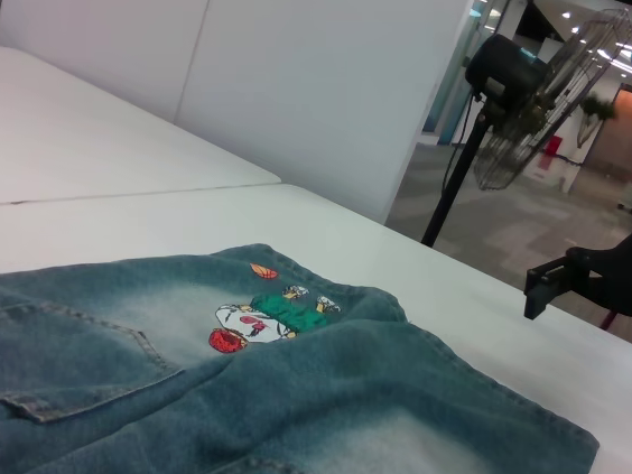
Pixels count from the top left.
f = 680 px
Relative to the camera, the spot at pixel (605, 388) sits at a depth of 65.6 centimeters.
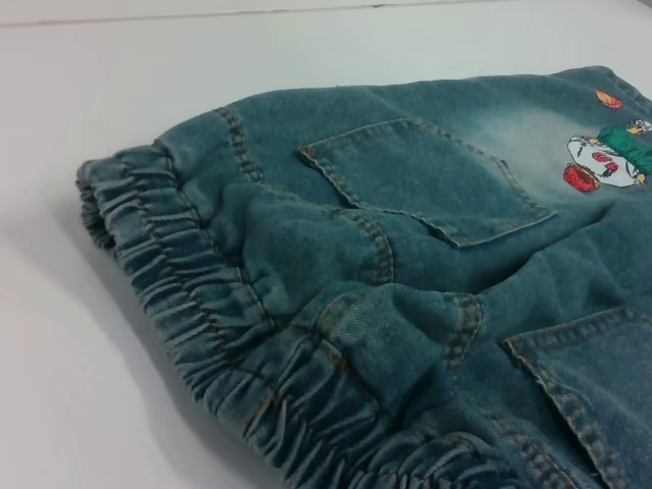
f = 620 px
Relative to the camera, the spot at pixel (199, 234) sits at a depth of 27.4 centimeters.
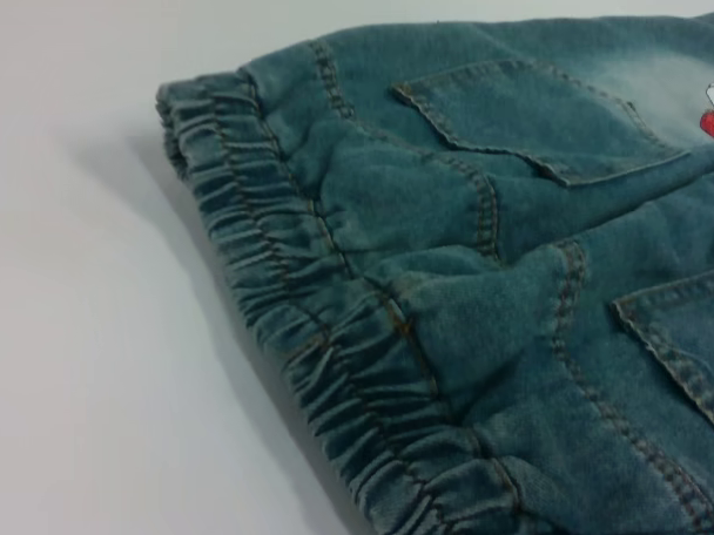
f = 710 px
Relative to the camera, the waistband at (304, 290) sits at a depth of 24.9 centimeters.
